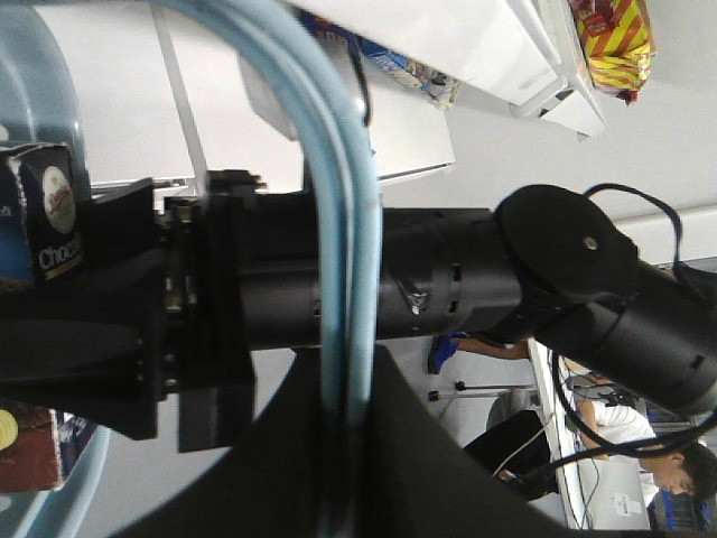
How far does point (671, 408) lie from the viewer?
25.5 centimetres

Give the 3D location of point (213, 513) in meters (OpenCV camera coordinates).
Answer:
(-0.015, 0.029, 0.060)

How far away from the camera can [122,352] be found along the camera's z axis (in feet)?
0.542

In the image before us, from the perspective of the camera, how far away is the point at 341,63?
22.2 centimetres

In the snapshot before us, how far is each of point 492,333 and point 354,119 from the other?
0.616ft

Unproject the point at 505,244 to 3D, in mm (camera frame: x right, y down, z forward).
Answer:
(66, 0, 236)

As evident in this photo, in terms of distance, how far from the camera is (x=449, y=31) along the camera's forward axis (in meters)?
0.308

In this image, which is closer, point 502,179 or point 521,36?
point 521,36

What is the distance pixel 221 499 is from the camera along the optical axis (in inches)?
2.49

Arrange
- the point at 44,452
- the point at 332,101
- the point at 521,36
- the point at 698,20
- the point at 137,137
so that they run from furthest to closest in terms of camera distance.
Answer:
the point at 698,20 > the point at 137,137 > the point at 521,36 > the point at 44,452 > the point at 332,101

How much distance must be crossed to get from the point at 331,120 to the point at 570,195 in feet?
0.654

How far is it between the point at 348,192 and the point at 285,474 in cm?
4.5

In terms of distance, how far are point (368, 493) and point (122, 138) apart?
0.389 metres

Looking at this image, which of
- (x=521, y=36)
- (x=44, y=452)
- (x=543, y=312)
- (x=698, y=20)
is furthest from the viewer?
(x=698, y=20)

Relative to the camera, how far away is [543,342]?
0.259m

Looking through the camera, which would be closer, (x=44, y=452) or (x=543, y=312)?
(x=44, y=452)

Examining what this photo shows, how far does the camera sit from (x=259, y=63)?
0.290 feet

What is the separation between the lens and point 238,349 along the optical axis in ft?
0.575

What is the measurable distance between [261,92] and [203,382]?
0.246 m

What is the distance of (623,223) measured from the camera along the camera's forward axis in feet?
4.124

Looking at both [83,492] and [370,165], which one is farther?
[83,492]

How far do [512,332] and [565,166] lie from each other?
1.160 metres

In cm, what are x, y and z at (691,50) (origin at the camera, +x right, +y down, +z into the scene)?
(71.7, -41.1, 118.5)
